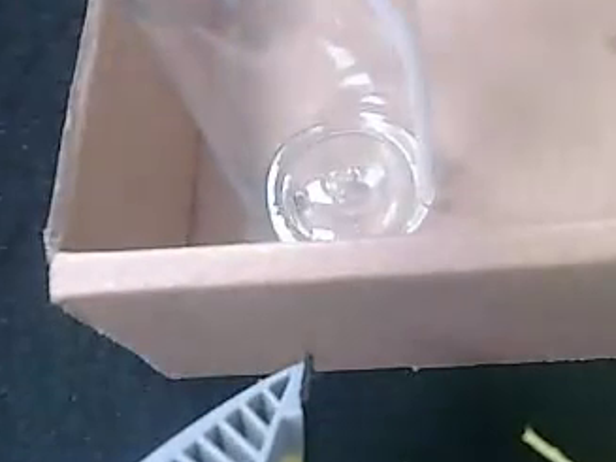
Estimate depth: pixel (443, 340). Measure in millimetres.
157 mm.
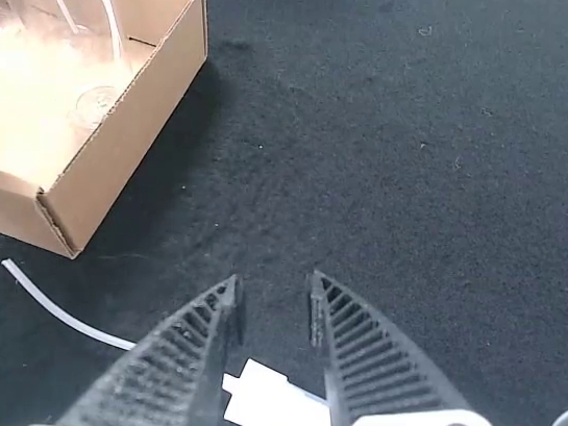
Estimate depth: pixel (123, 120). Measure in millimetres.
277 mm.
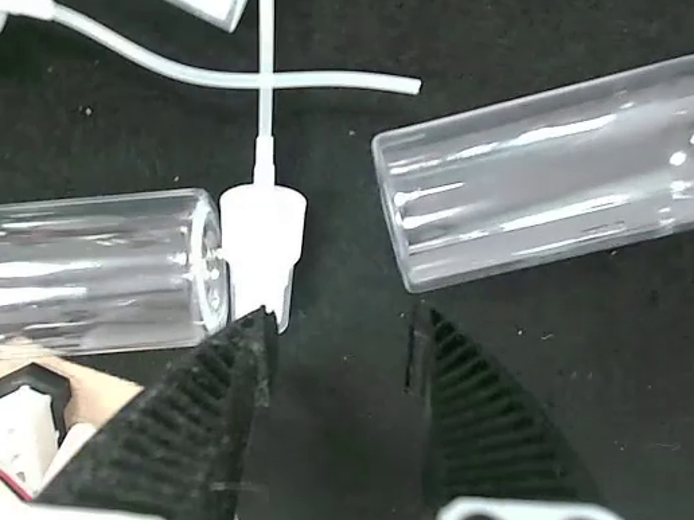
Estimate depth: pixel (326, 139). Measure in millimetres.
170 mm.
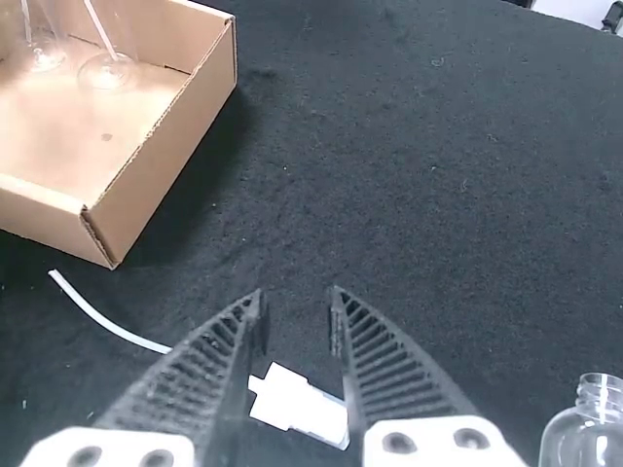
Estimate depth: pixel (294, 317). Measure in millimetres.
271 mm.
